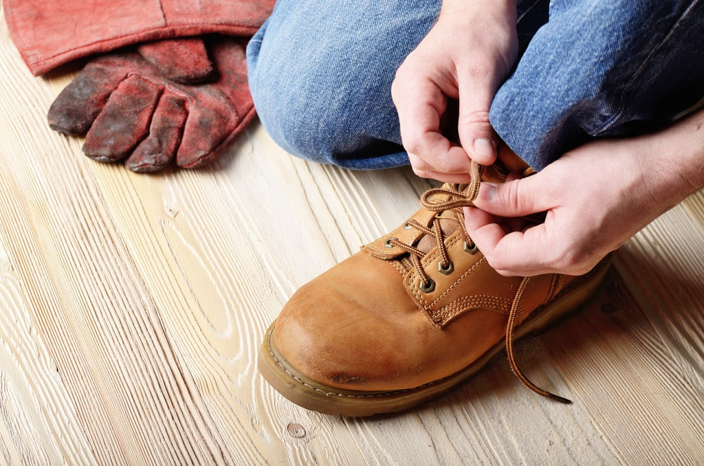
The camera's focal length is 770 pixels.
Hey, which is nearer the camera, pixel 491,330 or the worn glove at pixel 157,106?
a. the worn glove at pixel 157,106 b. pixel 491,330
Answer:
b
How far away does the brown leather boot at pixel 411,315 sit from the point where this was shot?
a. 43.2 inches b. 22.0 inches
Answer:
b
Is the boot sole at pixel 421,392 more than 9.2 inches from where the picture was taken?
a. Yes b. No
Answer:
a
So how far away from us is pixel 623,302 in this picture?
a. 24.6 inches b. 12.9 inches
Answer:
a
